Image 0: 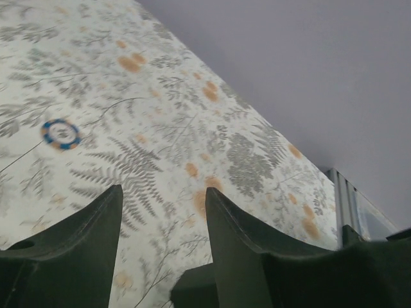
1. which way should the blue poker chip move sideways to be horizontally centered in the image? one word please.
right
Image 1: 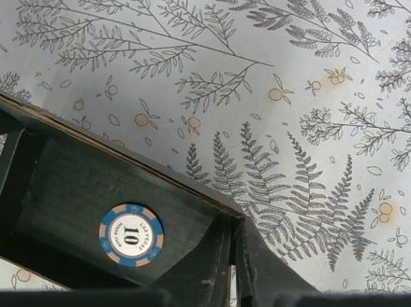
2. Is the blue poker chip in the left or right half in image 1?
left
